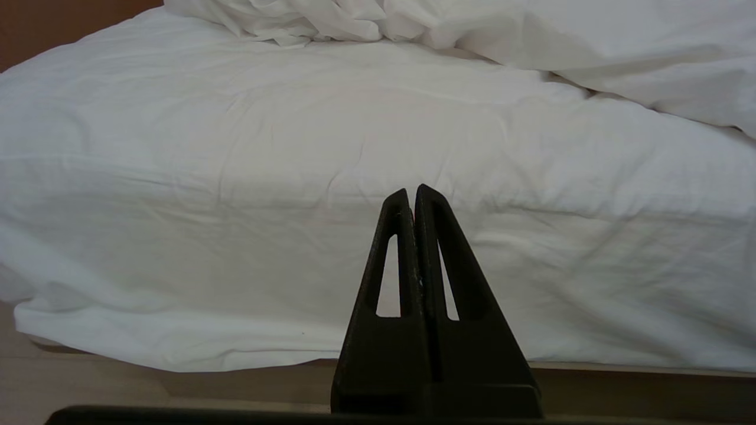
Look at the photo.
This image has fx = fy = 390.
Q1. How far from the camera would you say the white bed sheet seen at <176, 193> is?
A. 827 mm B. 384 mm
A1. B. 384 mm

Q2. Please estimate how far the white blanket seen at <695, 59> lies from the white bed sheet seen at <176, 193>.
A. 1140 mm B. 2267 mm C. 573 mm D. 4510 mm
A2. C. 573 mm

